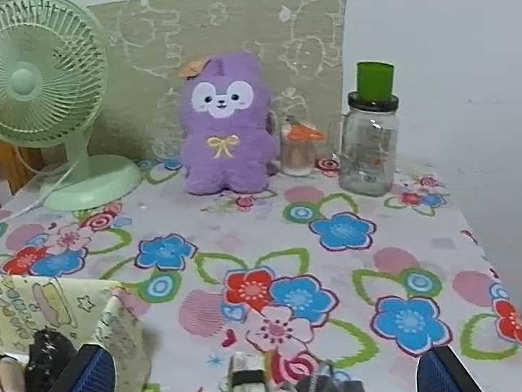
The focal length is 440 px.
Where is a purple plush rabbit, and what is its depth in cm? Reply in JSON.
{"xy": [226, 152], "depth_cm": 61.2}
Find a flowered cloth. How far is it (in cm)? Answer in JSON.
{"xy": [305, 271], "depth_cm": 48.0}
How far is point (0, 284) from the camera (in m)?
0.315
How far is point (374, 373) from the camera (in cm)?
35.5
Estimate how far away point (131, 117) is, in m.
0.729
